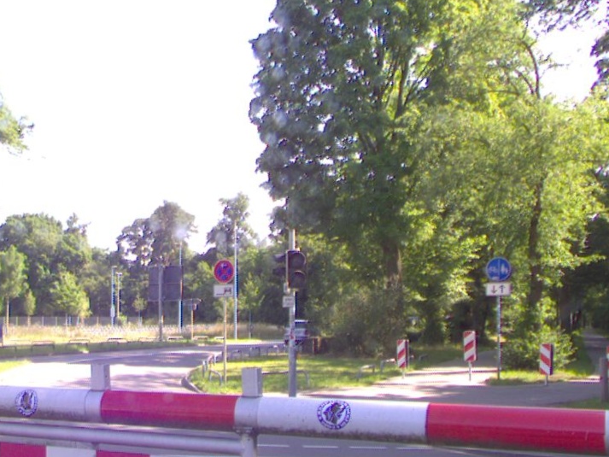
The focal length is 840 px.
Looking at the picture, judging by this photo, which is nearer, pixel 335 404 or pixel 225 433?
pixel 225 433

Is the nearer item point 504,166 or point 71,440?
point 71,440

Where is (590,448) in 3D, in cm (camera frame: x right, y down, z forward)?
(365, 280, 1195)

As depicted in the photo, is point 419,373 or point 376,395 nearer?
point 376,395

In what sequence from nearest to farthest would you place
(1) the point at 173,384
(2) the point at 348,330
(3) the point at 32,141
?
(1) the point at 173,384 → (3) the point at 32,141 → (2) the point at 348,330

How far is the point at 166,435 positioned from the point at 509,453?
454cm

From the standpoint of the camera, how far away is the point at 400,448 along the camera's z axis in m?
11.9

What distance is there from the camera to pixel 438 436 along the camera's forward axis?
13.3m

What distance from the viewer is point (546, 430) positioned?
13741 mm

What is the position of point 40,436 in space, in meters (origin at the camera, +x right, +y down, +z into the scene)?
(-3.45, 2.63, 10.56)

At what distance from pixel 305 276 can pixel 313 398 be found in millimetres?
3491

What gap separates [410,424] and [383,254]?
1099 inches

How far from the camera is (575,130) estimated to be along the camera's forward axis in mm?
23967

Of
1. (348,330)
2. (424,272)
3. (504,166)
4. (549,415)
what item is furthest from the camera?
(424,272)

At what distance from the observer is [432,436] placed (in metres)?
13.4

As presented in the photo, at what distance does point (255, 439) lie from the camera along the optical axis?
11.9 meters

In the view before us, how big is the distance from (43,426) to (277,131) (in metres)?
25.4

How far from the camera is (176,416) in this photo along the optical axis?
47.9 feet

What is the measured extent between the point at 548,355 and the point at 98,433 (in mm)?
14393

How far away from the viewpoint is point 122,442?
34.5ft

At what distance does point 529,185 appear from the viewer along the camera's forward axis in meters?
26.4

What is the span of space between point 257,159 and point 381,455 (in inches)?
1243

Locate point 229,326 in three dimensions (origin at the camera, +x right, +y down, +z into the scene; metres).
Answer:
(-6.78, 8.51, 76.08)
